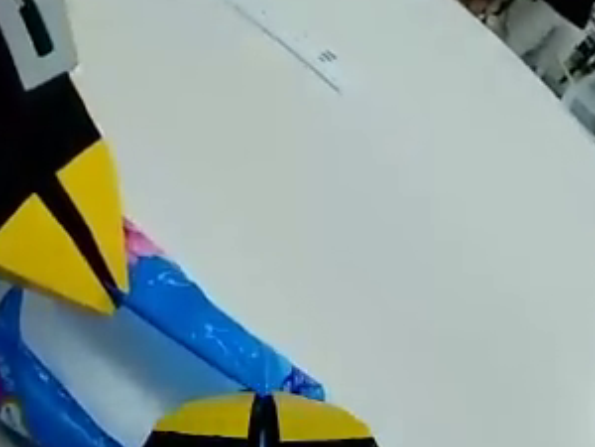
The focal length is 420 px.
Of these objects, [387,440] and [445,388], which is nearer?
[387,440]

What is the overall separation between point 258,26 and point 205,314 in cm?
33.9

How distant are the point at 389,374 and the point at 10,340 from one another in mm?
215

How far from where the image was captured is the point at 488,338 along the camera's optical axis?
0.305 metres

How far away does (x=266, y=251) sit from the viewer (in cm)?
25.8

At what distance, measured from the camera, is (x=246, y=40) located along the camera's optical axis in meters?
0.362

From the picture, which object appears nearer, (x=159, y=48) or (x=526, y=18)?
(x=159, y=48)

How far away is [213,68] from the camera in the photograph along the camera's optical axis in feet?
1.058

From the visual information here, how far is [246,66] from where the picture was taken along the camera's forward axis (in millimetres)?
342

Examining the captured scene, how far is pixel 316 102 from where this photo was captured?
0.356 metres

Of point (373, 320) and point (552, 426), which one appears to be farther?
point (552, 426)

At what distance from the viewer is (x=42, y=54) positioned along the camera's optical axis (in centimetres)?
9.1

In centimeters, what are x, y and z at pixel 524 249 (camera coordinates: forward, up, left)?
(39.0, -3.0, -23.6)

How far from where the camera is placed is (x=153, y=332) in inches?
5.03

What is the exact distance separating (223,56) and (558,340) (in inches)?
16.32

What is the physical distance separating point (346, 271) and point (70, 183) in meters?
0.206

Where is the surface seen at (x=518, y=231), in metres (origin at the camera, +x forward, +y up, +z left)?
(0.401, -0.012, -0.234)

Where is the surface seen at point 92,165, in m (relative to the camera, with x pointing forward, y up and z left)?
(0.103, 0.015, 0.055)

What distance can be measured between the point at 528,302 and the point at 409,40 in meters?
0.375

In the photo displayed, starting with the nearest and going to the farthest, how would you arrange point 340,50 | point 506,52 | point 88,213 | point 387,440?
point 88,213
point 387,440
point 340,50
point 506,52

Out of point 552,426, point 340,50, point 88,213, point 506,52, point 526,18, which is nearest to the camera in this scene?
point 88,213

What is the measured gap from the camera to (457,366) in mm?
277

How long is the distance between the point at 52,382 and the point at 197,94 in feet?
0.808
